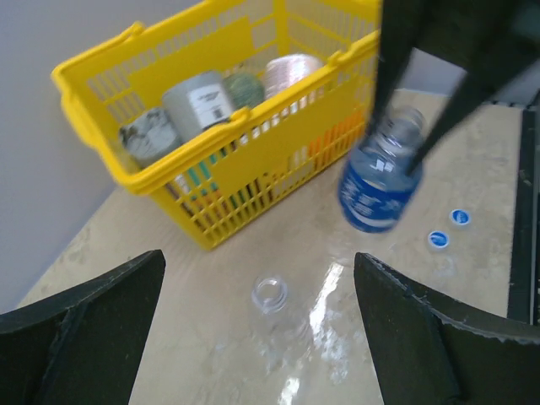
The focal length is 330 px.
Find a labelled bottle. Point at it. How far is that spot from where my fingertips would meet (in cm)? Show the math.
Where the fingertips would meet: at (257, 259), depth ≈ 14.8 cm
Labelled bottle: at (377, 189), depth ≈ 24.8 cm
Ahead = object depth − fingertip depth = 24.8 − 14.8 = 10.0 cm
Right of the fingertips ≈ 8.5 cm
Down from the fingertips ≈ -3.6 cm
Total distance = √(ahead² + right² + down²) = √(10.0² + 8.5² + (-3.6)²) = 13.6 cm
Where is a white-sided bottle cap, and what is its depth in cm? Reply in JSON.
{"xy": [460, 218], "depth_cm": 51.1}
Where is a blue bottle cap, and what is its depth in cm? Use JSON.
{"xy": [437, 240], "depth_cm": 49.8}
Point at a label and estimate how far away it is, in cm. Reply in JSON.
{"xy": [208, 101], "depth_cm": 51.3}
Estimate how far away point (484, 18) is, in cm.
14.9
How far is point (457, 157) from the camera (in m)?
0.59
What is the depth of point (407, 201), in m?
0.26
